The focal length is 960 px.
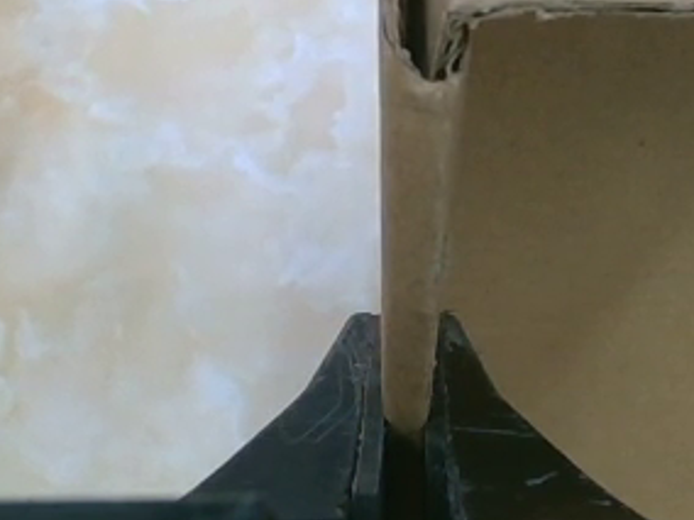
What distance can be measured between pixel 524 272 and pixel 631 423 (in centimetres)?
4.9

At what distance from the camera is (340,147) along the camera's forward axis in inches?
11.17

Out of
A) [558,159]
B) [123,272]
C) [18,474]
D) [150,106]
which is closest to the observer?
[558,159]

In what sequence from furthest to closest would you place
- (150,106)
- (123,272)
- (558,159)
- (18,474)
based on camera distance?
(150,106)
(123,272)
(18,474)
(558,159)

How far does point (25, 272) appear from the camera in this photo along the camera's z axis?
0.268 m

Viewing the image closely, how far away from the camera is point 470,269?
0.166 meters

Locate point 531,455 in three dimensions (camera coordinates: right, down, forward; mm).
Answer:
(17, 18, 90)

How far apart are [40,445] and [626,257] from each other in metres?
0.157

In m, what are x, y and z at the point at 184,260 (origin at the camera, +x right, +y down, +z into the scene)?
(-0.045, 0.000, 0.269)

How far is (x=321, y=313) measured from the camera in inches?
10.33

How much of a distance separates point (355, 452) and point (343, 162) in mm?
195

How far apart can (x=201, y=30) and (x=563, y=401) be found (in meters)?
0.176

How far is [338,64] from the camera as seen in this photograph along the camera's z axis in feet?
0.973

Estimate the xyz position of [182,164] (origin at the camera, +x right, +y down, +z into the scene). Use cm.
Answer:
(-4.8, -2.8, 28.2)

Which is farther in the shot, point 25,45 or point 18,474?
point 25,45

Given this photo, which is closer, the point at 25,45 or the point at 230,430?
the point at 230,430

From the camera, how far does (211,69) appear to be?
0.973 feet

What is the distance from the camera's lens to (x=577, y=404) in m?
0.190

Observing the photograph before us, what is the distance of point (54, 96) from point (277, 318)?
0.330 ft

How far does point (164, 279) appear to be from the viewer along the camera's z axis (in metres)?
0.267

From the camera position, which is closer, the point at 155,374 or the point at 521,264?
the point at 521,264

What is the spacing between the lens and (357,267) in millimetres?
268

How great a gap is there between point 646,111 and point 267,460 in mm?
91
